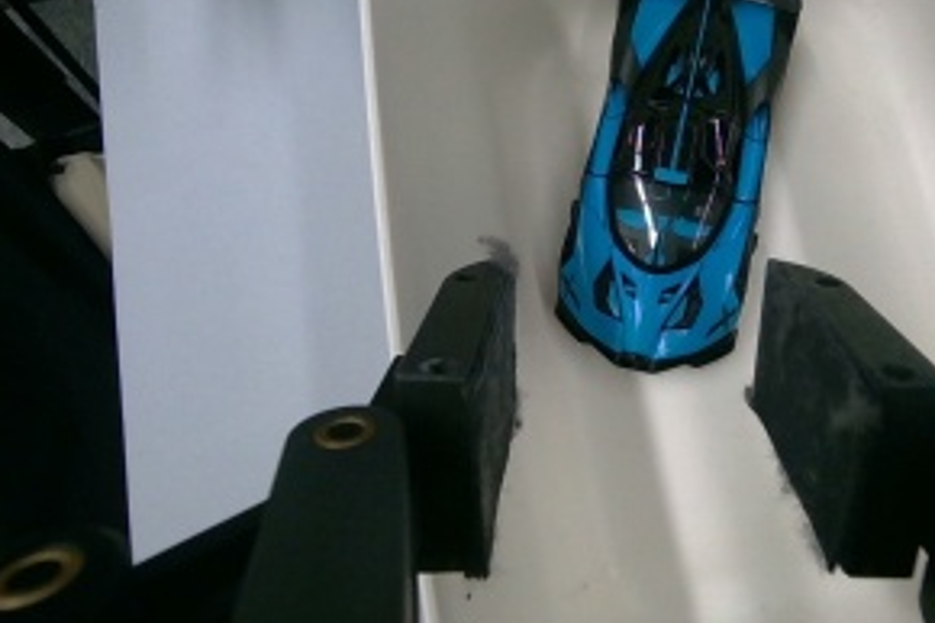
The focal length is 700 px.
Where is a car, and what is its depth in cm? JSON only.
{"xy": [678, 166], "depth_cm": 24.7}
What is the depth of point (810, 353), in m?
0.087
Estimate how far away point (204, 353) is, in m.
0.283
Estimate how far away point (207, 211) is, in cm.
29.9
